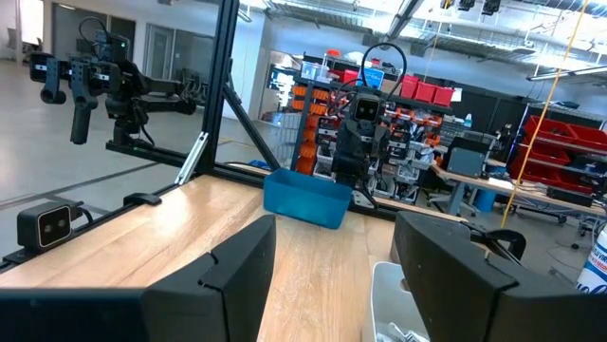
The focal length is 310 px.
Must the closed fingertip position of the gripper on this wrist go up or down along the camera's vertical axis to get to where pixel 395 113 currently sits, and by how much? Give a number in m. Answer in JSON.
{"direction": "up", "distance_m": 0.429}

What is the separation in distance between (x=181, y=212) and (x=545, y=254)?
11.875 feet

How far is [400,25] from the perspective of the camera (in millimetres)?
4070

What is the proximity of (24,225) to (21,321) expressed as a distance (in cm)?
43.8

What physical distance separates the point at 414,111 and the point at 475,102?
2227 millimetres

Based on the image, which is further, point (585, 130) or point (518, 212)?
point (518, 212)

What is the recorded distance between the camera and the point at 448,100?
6.857ft

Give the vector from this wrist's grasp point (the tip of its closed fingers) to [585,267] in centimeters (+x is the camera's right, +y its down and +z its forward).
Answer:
(24.3, 6.8, 16.7)

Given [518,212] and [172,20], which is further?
[172,20]

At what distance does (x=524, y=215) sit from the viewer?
4.168 meters

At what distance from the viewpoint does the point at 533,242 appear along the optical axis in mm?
3242

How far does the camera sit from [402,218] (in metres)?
0.100

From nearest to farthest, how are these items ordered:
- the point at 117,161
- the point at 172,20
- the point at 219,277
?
1. the point at 219,277
2. the point at 117,161
3. the point at 172,20

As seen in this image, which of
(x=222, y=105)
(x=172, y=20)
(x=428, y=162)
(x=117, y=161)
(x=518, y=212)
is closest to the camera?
(x=222, y=105)

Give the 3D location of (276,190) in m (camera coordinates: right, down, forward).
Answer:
(-0.061, 0.039, 0.637)

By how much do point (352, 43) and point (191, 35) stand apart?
2.513 metres

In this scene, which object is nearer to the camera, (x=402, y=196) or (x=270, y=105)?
(x=402, y=196)

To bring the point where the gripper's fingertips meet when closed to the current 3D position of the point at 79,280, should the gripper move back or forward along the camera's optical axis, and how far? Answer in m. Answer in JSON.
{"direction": "forward", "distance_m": 0.235}

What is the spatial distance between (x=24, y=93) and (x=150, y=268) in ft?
20.235

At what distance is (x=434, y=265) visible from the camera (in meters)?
0.079

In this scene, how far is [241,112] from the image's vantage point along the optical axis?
74.6 centimetres

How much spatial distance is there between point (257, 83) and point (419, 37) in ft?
7.945

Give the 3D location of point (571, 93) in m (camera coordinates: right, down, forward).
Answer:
(3.546, -1.041, 4.065)

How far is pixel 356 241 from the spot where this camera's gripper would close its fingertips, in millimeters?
516

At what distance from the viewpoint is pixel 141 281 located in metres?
0.364

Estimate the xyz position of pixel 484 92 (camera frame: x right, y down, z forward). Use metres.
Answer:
(2.240, -0.991, 3.835)

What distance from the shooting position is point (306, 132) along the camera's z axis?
2.744 meters
